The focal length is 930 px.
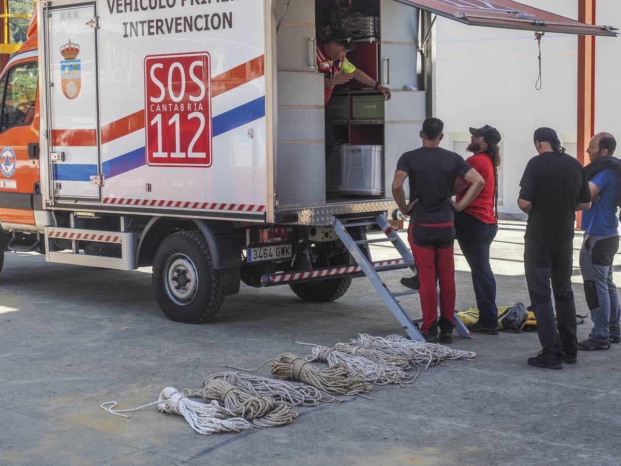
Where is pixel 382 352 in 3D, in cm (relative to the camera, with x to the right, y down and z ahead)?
(55, 91, 712)

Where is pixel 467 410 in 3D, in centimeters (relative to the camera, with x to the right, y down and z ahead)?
(99, 112, 588)

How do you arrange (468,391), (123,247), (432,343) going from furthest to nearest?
(123,247) → (432,343) → (468,391)

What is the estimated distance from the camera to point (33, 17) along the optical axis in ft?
32.5

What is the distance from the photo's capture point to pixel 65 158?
9.46 meters

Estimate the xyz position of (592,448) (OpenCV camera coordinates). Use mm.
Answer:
(1562, 1192, 5162)

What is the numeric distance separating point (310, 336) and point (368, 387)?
5.92 ft

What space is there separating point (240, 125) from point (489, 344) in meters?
2.77

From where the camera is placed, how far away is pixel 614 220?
7365 millimetres

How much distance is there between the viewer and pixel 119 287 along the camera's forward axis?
427 inches

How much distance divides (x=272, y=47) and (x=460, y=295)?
3.69m

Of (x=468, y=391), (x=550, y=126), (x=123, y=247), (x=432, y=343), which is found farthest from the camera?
(x=550, y=126)

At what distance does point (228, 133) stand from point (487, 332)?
2825 millimetres

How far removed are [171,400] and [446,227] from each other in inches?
111

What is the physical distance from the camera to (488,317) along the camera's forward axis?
8.05 metres

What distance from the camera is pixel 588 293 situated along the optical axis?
749 centimetres

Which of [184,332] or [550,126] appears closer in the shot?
[184,332]

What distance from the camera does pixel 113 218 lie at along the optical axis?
9424 mm

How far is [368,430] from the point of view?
5.56 m

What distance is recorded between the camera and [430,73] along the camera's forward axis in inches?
364

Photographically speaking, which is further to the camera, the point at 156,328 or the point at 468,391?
the point at 156,328

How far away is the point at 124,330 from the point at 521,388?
12.3 ft
